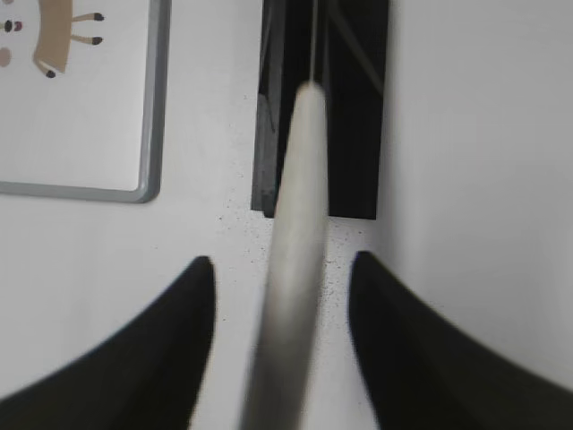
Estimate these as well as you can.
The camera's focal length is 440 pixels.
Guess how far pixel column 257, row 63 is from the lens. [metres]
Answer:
about 0.280 metres
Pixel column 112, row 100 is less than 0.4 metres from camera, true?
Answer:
yes
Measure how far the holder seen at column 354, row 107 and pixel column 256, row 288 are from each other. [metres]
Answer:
about 0.127 metres
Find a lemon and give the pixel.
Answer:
I can't answer that: there isn't a lemon in the photo.
